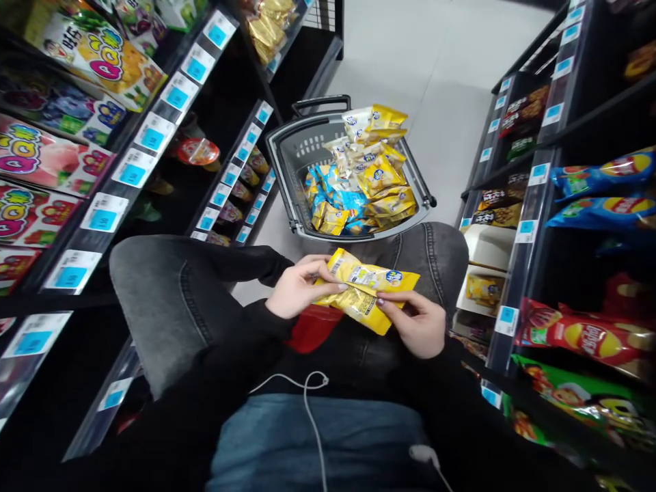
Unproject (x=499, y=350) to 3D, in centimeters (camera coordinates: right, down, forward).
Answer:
(39.0, 31.7, 47.8)

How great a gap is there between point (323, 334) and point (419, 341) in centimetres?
23.3

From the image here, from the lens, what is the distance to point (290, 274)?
271 millimetres

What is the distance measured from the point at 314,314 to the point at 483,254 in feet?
2.323

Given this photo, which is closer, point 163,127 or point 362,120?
point 163,127

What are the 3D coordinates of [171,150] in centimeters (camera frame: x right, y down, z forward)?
(-37.2, -30.1, 54.9)

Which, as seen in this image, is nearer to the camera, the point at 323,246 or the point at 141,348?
the point at 141,348

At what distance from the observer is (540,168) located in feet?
1.780

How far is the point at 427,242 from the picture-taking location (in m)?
0.349

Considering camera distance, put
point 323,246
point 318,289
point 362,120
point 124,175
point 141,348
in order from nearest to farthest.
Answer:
1. point 318,289
2. point 141,348
3. point 124,175
4. point 362,120
5. point 323,246

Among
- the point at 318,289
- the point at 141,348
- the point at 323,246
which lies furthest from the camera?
the point at 323,246

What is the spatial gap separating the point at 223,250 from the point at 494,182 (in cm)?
102.9

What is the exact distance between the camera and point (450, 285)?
1.071 ft

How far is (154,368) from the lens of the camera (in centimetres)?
31.7

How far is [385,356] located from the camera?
0.296 m

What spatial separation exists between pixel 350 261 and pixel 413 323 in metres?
0.121

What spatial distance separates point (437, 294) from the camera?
31.4 centimetres

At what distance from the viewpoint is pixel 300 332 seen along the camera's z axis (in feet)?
1.424

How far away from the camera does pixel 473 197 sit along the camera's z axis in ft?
2.847

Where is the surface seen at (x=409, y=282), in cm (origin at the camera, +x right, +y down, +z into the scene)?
(10.2, 6.0, 26.8)

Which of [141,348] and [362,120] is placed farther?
[362,120]

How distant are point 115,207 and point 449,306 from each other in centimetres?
58.7

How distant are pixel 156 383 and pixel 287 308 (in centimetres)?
24.4
